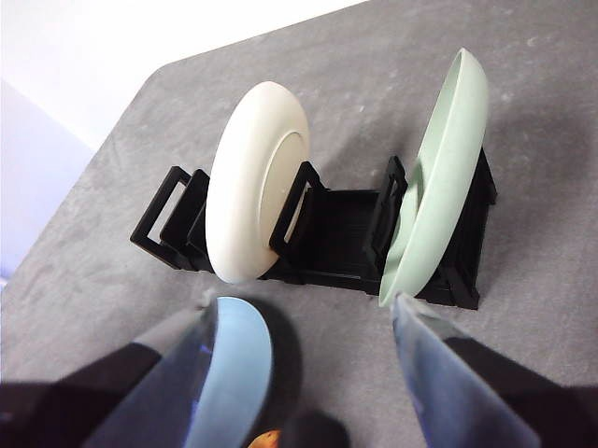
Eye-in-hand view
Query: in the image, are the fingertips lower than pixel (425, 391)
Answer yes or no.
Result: No.
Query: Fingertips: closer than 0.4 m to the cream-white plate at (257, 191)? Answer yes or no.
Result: Yes.
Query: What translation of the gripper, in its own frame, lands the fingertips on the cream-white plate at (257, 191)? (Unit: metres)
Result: 0.040 left / 0.030 down / 0.220 forward
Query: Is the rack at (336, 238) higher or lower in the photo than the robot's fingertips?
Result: Higher.
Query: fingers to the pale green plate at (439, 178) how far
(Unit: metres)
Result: 0.138
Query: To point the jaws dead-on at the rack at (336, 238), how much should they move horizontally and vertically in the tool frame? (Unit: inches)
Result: 1.3 right / 4.4 down
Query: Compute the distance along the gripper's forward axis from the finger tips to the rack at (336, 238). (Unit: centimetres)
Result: 30.9
